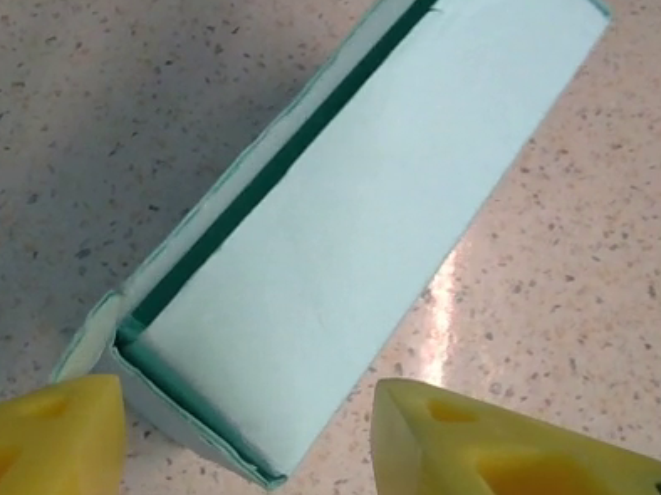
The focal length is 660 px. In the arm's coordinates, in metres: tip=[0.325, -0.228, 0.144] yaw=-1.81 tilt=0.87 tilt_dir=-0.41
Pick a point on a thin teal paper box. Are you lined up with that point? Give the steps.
Thin teal paper box: pixel (249, 324)
Where the gripper would land, going straight down: (219, 416)
Gap right in the picture ≈ 0.005 m
Gap up in the picture ≈ 0.017 m
Picture right, in the arm's axes = (cos(yaw), sin(yaw)) = (cos(-1.81), sin(-1.81)) = (-0.237, -0.972)
Picture up, in the arm's axes = (-sin(yaw), cos(yaw)) = (0.972, -0.237)
Move = gap right * picture right + gap up * picture up = 0.005 * (-0.237, -0.972) + 0.017 * (0.972, -0.237) = (0.015, -0.009) m
Target = tip + move = (0.325, -0.228) + (0.015, -0.009) = (0.340, -0.237) m
Distance to move = sqrt(0.015^2 + (-0.009)^2) = 0.017 m
Lined up (within 0.02 m)? 0.017 < 0.02, so yes
